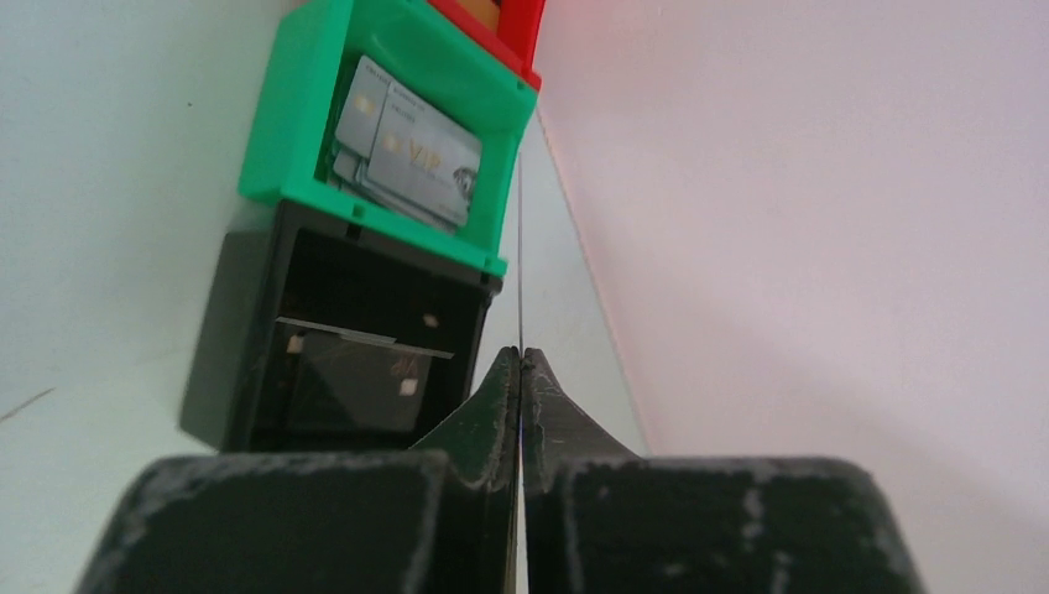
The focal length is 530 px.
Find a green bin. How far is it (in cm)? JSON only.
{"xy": [337, 30], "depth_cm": 23.1}
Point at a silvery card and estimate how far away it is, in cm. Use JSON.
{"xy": [361, 108], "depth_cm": 30.3}
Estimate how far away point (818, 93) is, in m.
0.329
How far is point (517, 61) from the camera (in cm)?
32.0
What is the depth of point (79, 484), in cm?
23.2
